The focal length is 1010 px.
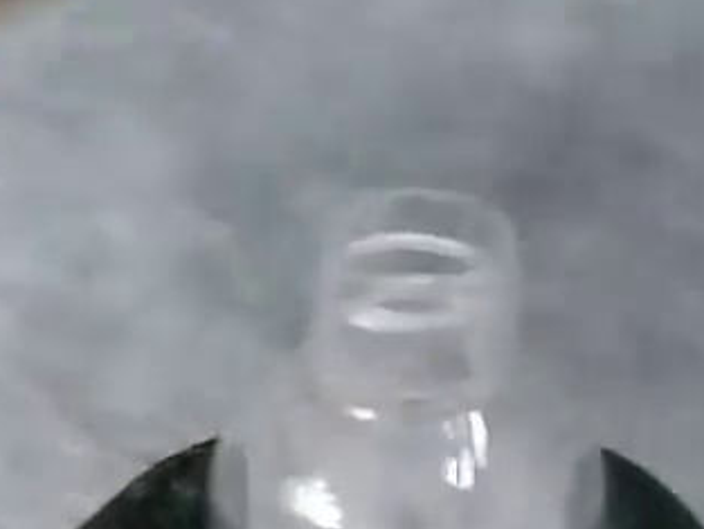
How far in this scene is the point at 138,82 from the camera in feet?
0.402

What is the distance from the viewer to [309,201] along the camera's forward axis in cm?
12.6

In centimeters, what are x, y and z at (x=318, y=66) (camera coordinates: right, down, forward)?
(-0.4, -2.3, 11.9)

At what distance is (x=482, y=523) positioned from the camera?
0.414 ft

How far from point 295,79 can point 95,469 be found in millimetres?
65

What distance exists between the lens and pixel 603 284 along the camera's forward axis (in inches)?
4.94

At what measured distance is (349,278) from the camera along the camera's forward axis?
12.7 cm

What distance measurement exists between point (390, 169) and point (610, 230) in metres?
0.028

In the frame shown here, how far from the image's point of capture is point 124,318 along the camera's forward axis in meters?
0.136

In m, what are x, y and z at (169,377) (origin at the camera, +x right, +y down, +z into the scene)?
(-0.025, 0.015, 0.139)

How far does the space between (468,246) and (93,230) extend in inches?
1.88

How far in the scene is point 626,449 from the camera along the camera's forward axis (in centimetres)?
13.5

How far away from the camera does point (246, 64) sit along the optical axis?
0.393 feet

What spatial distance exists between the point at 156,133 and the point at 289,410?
0.127 ft
